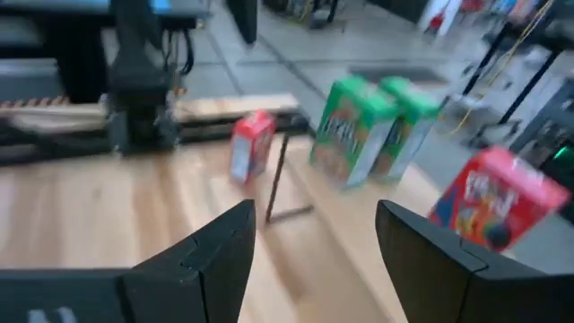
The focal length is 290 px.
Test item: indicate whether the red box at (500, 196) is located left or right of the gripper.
right
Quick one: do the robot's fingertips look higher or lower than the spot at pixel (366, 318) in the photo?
higher
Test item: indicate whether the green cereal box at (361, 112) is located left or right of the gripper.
right
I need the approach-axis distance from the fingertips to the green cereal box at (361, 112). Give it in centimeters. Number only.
21.9
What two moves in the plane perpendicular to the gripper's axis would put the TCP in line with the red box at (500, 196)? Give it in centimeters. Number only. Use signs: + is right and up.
(17.7, -6.2)
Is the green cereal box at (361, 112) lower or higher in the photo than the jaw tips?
higher
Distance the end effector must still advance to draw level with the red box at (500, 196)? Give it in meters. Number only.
0.135
